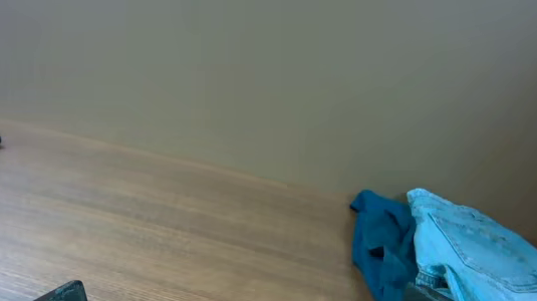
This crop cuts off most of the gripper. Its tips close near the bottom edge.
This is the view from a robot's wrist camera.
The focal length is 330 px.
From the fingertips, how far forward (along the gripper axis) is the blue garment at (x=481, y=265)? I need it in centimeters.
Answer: Still 25.0cm.
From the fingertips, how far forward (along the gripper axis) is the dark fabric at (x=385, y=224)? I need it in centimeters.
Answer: Still 32.6cm.
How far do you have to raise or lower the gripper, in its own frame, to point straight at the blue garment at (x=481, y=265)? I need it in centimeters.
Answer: It's 19.2cm down.
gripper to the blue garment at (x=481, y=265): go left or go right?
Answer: For the blue garment at (x=481, y=265), it's right.
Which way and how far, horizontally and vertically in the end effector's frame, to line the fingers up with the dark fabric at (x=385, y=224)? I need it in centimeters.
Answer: Move the gripper 18.9cm right and 18.0cm down.
